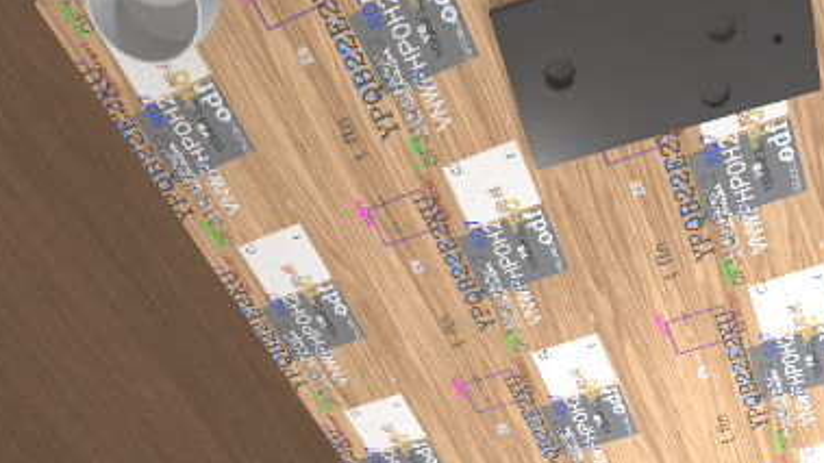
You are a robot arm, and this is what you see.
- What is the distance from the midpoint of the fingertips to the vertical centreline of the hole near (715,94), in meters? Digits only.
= 0.12
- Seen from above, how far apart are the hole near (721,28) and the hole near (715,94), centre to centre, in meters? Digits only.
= 0.04
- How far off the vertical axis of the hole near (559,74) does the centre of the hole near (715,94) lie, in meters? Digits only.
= 0.09
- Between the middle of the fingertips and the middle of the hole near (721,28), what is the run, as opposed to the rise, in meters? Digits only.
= 0.11
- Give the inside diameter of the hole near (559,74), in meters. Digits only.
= 0.02
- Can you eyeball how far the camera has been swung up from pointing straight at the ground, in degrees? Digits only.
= 28
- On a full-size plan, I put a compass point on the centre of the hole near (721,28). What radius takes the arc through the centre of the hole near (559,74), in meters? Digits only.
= 0.09
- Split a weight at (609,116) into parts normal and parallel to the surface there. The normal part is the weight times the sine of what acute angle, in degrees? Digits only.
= 90
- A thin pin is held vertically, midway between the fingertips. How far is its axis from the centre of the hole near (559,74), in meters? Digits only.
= 0.04
